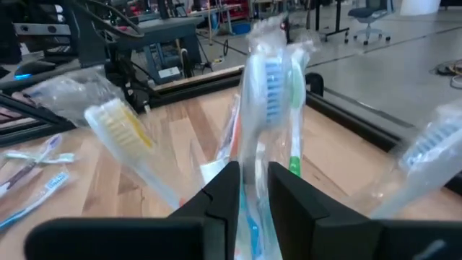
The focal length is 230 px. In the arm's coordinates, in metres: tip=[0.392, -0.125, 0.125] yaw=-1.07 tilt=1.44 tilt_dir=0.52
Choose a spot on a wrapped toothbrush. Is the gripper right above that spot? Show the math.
Wrapped toothbrush: at (268, 80)
Where the gripper would land: (253, 170)
Error right in the image ~ 0.012 m
Error up in the image ~ 0.005 m
Image right, in the arm's axes = (cos(yaw), sin(yaw)) = (cos(-1.07), sin(-1.07)) = (0.480, -0.877)
Image up, in the arm's axes = (-sin(yaw), cos(yaw)) = (0.877, 0.480)
Move = error right * image right + error up * image up = 0.012 * (0.480, -0.877) + 0.005 * (0.877, 0.480) = (0.010, -0.008) m
Target = tip + move = (0.392, -0.125) + (0.010, -0.008) = (0.402, -0.133) m
Distance to move = sqrt(0.010**2 + (-0.008)**2) = 0.013 m
Lined up (within 0.02 m)? 0.013 < 0.02, so yes
